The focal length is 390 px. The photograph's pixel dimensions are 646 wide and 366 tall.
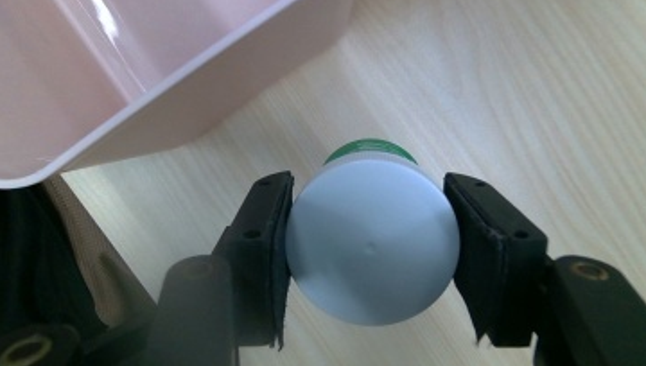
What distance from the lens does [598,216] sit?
0.246 meters

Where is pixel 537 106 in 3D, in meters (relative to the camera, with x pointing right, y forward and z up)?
(0.133, 0.236, 0.047)

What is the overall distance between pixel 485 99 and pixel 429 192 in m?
0.182

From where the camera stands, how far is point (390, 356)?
0.879 feet

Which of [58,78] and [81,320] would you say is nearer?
[58,78]

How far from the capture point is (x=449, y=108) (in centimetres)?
23.9

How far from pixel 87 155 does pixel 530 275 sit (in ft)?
0.427

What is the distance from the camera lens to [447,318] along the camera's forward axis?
0.262m

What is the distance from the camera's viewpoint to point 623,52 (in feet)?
0.749

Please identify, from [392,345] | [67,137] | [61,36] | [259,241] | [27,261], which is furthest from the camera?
[27,261]

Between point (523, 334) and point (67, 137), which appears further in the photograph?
point (67, 137)

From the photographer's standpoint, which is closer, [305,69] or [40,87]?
[40,87]

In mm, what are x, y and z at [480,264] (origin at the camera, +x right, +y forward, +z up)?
(32, 79, -17)

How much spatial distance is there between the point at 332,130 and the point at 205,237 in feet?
0.357

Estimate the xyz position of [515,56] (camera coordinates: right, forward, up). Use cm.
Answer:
(11.7, 23.2, 7.7)

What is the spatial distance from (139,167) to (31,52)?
84mm

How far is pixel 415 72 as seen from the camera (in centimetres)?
23.7

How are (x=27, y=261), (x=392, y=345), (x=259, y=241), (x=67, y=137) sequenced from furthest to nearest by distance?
(x=27, y=261)
(x=392, y=345)
(x=67, y=137)
(x=259, y=241)

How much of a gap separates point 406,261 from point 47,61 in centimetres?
21.0

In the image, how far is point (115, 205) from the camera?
25.6cm

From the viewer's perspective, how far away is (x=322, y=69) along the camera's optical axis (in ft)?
0.781

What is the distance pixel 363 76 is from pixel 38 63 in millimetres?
170

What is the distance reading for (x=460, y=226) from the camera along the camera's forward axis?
0.288 ft
